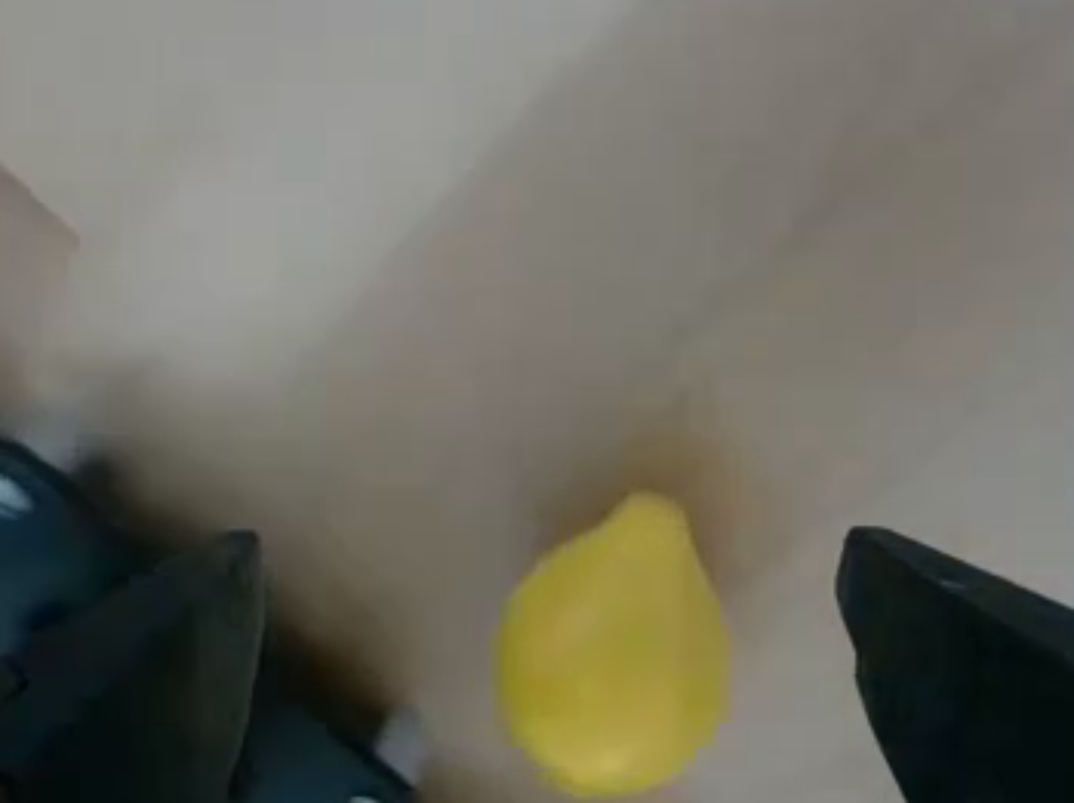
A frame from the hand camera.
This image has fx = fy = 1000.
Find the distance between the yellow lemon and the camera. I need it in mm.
I'd say 170 mm.
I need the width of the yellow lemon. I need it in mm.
My estimate is 42 mm.
